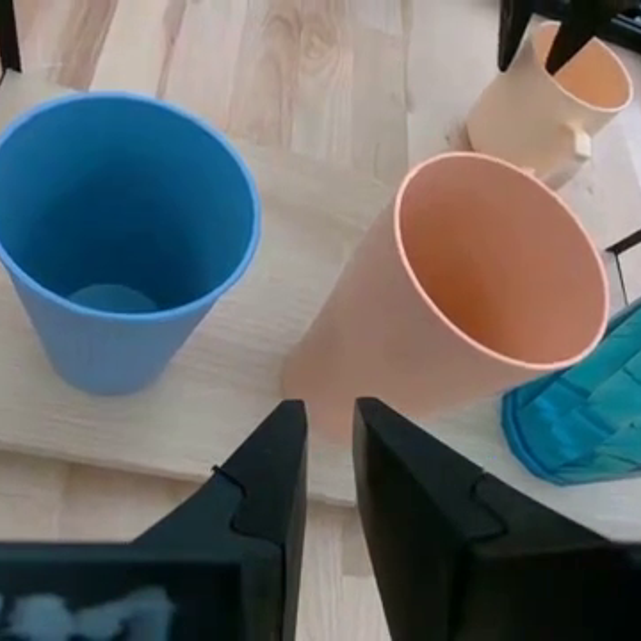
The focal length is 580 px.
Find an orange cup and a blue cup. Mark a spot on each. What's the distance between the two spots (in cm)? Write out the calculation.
Orange cup: at (465, 310), depth ≈ 23.2 cm
Blue cup: at (116, 193), depth ≈ 21.8 cm
Gap across the image ≈ 14.4 cm
Depth gap = 23.2 - 21.8 = 1.4 cm
Straight-line distance = √(gap across the image² + depth gap²) = √(14.4² + 1.4²) = 14.5 cm
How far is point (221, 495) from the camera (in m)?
0.07
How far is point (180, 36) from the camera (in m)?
0.42
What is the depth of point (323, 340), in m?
0.23
